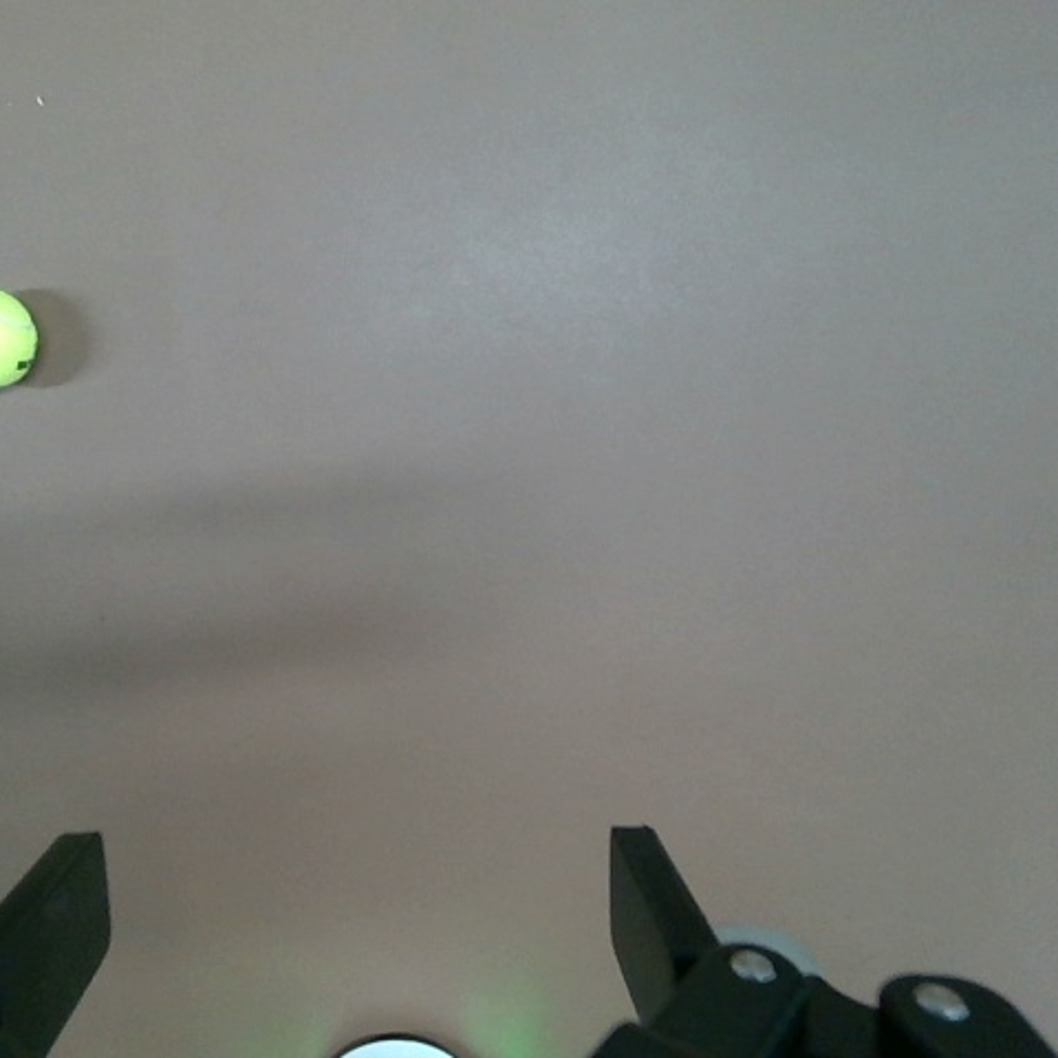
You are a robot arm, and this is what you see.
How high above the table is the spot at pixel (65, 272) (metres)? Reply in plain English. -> The spot at pixel (65, 272) is 0.000 meters above the table.
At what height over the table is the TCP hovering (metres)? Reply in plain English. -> The fingertips are 0.473 meters off the table.
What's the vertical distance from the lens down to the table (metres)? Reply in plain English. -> The camera is 0.622 meters above the table.
